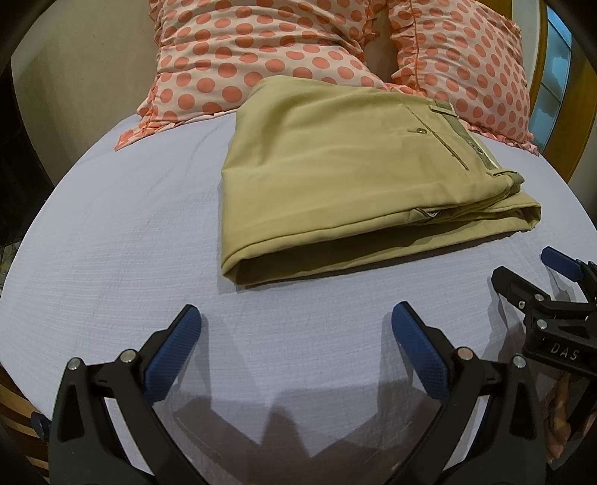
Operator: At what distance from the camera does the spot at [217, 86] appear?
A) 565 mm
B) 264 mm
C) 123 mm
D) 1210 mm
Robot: B) 264 mm
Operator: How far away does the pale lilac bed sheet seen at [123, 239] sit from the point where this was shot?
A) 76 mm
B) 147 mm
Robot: B) 147 mm
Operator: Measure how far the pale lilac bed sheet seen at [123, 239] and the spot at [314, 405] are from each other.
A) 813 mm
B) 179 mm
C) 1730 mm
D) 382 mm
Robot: B) 179 mm
